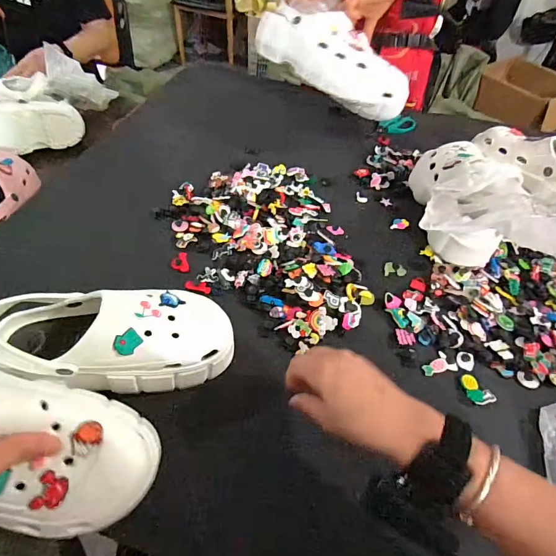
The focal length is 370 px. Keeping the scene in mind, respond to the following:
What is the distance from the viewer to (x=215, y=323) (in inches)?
16.66

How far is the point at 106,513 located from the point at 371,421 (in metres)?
0.234

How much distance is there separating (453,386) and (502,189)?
10.86 inches

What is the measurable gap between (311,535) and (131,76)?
53.37 inches

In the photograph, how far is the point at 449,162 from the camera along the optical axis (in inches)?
23.55

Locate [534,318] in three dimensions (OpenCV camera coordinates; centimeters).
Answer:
(36.0, 5.7, 51.6)

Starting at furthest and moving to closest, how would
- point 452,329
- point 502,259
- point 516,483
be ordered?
point 502,259, point 452,329, point 516,483

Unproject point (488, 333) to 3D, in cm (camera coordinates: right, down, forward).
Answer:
(28.7, 7.5, 50.3)

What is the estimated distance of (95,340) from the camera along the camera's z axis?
1.166 feet

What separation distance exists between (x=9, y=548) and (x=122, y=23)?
1.620 metres

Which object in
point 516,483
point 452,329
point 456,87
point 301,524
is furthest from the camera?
point 456,87

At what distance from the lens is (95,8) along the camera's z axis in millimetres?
1168

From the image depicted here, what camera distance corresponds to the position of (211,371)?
0.418 m

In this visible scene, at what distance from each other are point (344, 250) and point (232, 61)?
2364 mm

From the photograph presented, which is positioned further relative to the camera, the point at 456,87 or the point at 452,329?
the point at 456,87

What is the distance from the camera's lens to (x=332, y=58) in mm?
626

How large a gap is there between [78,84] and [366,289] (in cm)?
87.1

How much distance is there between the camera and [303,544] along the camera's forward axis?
425 millimetres

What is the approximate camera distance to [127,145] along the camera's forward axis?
0.896 meters

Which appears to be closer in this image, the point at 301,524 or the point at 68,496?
the point at 68,496

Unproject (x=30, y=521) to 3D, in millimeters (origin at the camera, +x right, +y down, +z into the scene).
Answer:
(-197, 194, 297)

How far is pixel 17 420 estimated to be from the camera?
0.903 feet

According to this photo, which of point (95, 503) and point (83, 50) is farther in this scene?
point (83, 50)
